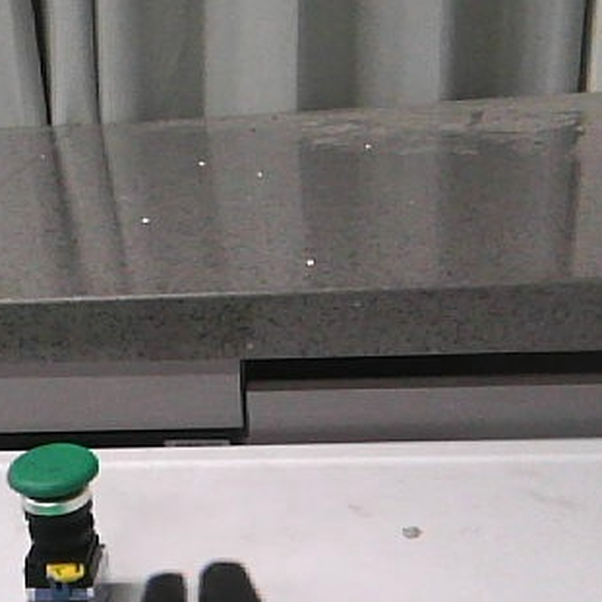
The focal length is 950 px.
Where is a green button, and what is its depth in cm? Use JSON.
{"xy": [53, 471], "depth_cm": 39.7}
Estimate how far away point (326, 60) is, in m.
0.961
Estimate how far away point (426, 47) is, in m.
0.978
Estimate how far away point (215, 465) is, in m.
0.546
